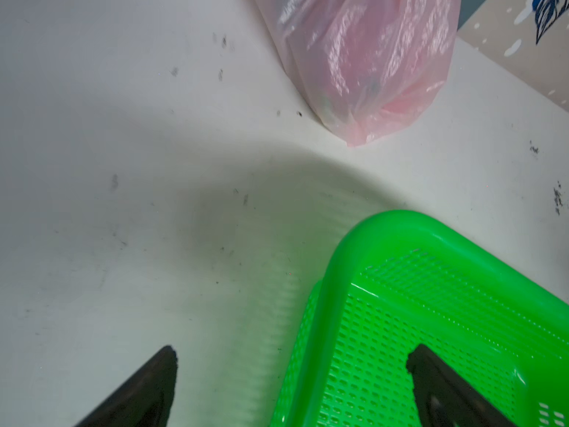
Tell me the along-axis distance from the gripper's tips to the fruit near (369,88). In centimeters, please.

17.6 cm

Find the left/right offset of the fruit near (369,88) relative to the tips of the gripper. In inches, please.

Right: 2.6 in

